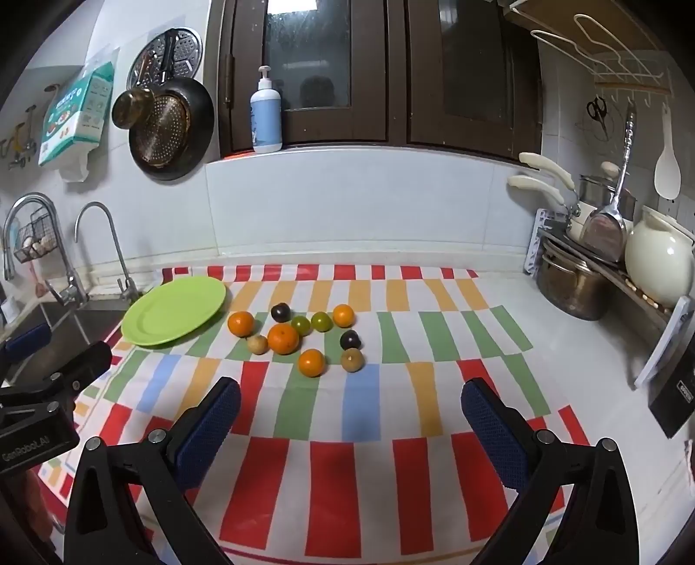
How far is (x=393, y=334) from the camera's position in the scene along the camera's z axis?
0.378 metres

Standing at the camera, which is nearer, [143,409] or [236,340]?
[143,409]

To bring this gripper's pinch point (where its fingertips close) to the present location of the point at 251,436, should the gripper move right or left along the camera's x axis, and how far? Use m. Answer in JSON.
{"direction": "left", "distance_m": 0.103}

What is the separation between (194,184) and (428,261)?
520 mm

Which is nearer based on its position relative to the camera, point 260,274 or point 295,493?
point 295,493

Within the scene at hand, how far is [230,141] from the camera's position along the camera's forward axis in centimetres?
46.6

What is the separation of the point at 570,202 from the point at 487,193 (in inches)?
8.33

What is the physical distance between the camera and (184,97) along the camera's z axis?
313 millimetres

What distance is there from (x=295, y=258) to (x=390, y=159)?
0.272 m

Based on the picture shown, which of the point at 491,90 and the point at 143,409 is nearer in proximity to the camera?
the point at 143,409

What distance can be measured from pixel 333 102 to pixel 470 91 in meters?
0.308

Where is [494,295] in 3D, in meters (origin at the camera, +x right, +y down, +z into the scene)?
(0.272, -0.007, 0.462)

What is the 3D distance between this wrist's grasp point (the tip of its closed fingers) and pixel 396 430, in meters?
0.155

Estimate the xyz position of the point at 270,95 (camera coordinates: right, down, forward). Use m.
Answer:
(-0.152, -0.380, 0.378)

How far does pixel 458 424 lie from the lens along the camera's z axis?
0.243m

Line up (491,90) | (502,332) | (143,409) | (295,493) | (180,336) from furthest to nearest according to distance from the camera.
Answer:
(491,90), (502,332), (180,336), (143,409), (295,493)

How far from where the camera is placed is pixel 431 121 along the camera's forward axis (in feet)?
1.504

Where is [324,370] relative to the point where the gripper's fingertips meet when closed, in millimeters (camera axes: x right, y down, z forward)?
(-35, 51, 189)

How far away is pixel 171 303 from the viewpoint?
0.437 meters

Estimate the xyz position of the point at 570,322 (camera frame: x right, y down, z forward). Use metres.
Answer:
(0.422, 0.046, 0.387)

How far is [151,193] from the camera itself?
17.51 inches

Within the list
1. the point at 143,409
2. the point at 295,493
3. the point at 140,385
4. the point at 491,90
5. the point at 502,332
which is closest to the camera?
the point at 295,493

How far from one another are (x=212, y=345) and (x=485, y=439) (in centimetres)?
37.0

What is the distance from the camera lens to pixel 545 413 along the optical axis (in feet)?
0.769

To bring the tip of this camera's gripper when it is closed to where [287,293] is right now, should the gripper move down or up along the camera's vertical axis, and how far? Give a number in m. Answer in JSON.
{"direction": "up", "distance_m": 0.047}

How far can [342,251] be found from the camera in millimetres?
532

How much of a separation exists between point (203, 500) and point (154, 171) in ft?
1.876
